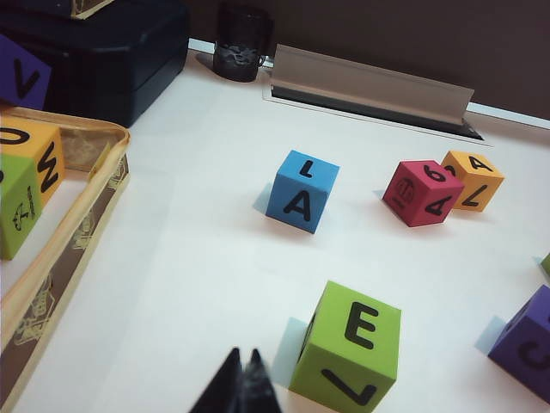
**So how far away from us is the black cup at <242, 41> in this picture? Tell me briefly.**
It's about 60.3 cm away.

**So how far away from us is the dark case at <103, 52> in this picture? Tell me briefly.**
It's about 37.3 cm away.

**So how far away from us is the red block at <423, 194> in this picture? Tell me briefly.**
It's about 39.4 cm away.

**So how far away from us is the blue block at <302, 191> in this picture? Tell me briefly.**
It's about 34.6 cm away.

**So how far away from us is the green block at <348, 344> in this picture? Tell me briefly.**
It's about 21.4 cm away.

**So how far away from us is the orange block at <473, 180> in this picture? Tell me briefly.**
It's about 44.4 cm away.

**Is it the case that the tray at <94, 185> lies farther from the camera than the point at <172, 80>?**
No.

**What's the distance to the point at <391, 375> from the camera position? Tell me briefly.**
I'd estimate 20.6 cm.

